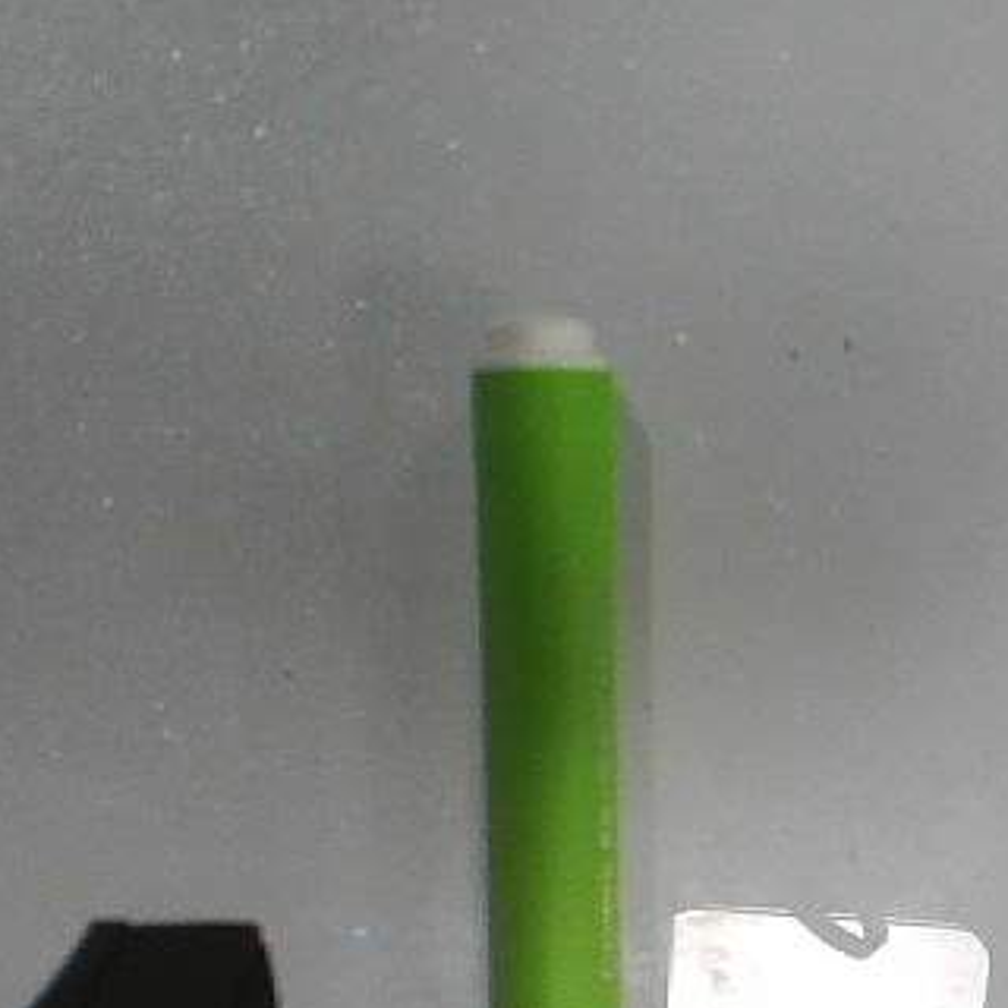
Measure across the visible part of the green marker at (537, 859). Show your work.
Physical size ≈ 1.4 cm
Endpoints: (488, 860), (614, 859)
Size in pixels = √((614 − 488)² + (860 − 859)²) = 126 px
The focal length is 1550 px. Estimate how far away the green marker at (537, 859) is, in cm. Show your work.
Depth = focal length × physical size / size in pixels = 1550 × 1.4 / 126 = 17.2 cm
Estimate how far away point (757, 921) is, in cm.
18.6
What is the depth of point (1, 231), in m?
0.17
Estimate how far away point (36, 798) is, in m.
0.18
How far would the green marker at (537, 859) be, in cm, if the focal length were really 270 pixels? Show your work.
Depth = focal length × physical size / size in pixels = 270 × 1.4 / 126 = 3.0 cm
